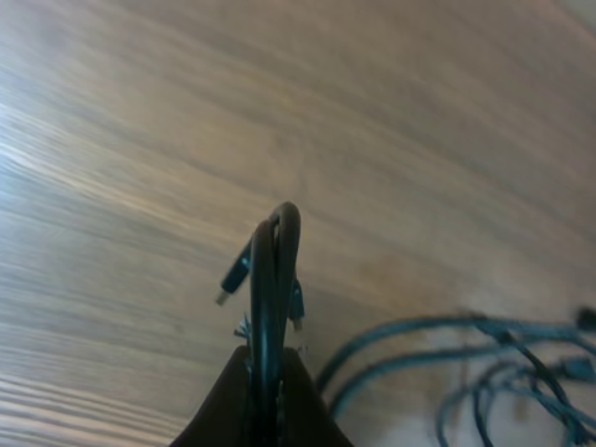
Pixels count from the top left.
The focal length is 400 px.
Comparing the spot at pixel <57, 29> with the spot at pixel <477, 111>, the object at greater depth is the spot at pixel <477, 111>.
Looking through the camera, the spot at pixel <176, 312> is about 0.278 m away.
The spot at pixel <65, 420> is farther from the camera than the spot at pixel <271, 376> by 0.169 m.
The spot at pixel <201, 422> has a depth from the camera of 0.059 m.
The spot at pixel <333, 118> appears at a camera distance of 0.339 m.
